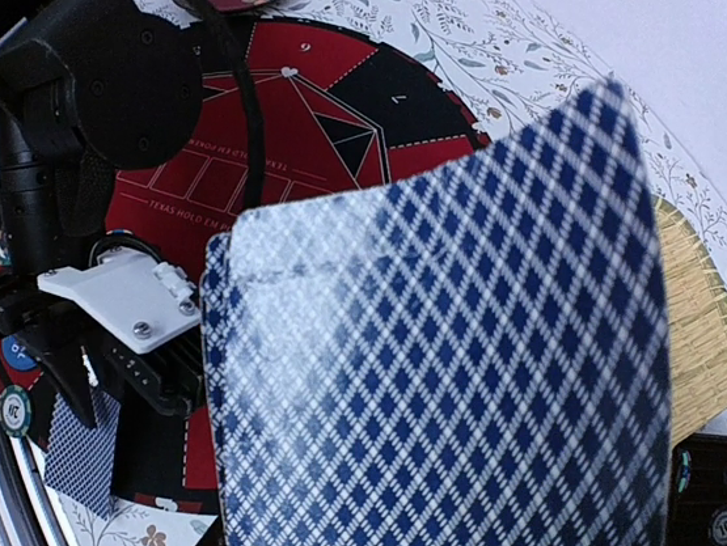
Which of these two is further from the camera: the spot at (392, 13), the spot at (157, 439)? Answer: the spot at (392, 13)
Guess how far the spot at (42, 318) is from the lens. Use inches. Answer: around 6.5 inches
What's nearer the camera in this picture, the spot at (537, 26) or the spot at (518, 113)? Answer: the spot at (518, 113)
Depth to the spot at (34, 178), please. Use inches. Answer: around 6.3 inches
